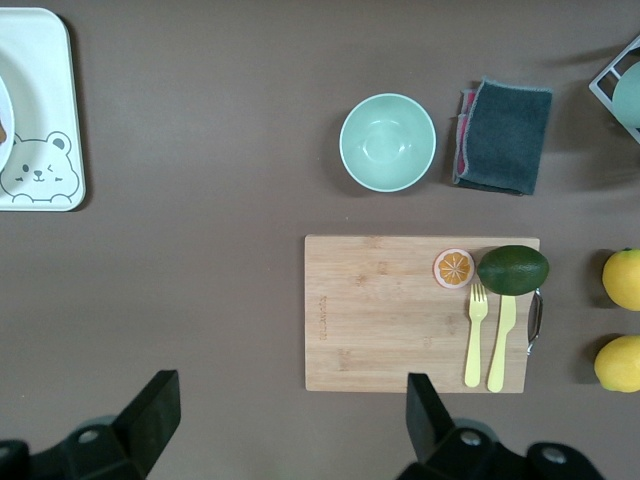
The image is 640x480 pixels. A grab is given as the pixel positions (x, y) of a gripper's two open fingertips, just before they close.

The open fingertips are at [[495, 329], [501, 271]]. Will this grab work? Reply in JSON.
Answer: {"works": false, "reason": "finger_hits_object"}

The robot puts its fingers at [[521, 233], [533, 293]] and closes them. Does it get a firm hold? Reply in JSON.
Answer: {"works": true}

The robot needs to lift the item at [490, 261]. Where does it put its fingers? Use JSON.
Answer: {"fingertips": [[509, 237], [509, 297]]}

